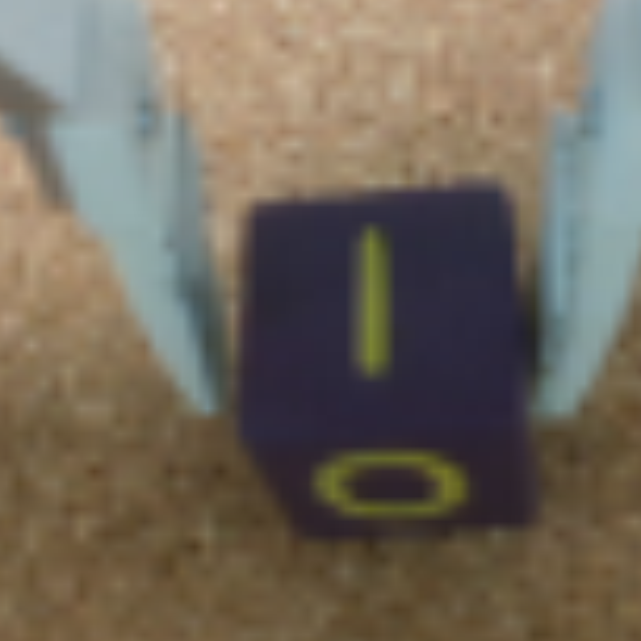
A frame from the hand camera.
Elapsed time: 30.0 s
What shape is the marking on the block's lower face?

It is a ring, like an elongated hexagon or oval.

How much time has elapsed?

The elapsed time is 30.0 s.

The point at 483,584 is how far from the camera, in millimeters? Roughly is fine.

179 mm

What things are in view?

A dark purple block with yellow-green markings, two pale blue gripper fingers and a speckled tan surface.

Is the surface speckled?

Yes, the surface is speckled.

